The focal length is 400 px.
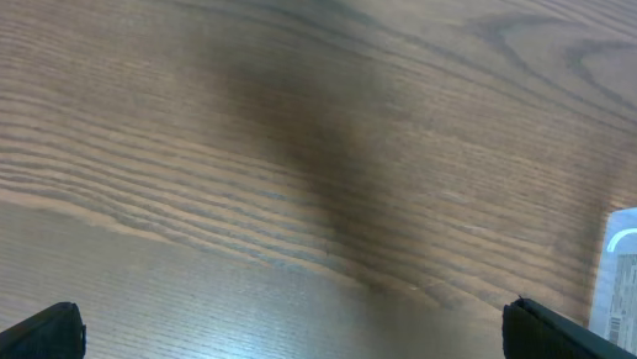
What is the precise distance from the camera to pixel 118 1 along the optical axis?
0.332 metres

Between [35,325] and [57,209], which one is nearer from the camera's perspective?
[35,325]

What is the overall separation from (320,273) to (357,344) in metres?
0.062

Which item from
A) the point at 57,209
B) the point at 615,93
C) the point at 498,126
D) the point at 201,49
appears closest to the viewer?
the point at 57,209

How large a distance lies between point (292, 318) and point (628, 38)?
41.8cm

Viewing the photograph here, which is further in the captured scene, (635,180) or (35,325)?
(635,180)

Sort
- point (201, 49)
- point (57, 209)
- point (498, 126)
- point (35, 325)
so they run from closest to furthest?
point (35, 325), point (57, 209), point (201, 49), point (498, 126)

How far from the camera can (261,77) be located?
0.338m

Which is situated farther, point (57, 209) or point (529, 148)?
point (529, 148)

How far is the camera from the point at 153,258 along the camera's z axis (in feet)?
0.987

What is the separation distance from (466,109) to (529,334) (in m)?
0.307

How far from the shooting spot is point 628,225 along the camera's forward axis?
344 mm

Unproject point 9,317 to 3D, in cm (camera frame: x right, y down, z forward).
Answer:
(-22.3, 9.9, 28.0)

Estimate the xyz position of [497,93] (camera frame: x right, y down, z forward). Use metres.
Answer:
(0.162, -0.079, 0.366)

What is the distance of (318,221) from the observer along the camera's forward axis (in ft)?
1.061

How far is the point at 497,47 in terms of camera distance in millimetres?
375

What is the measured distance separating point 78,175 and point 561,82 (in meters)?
0.430

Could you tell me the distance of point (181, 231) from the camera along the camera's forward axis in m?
0.307

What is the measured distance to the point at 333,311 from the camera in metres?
0.313

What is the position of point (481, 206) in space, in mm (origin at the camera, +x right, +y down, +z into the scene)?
(139, 23, 345)

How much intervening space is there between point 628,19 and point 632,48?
0.032 meters

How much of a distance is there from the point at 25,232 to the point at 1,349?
281mm

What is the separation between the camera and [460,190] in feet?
1.132
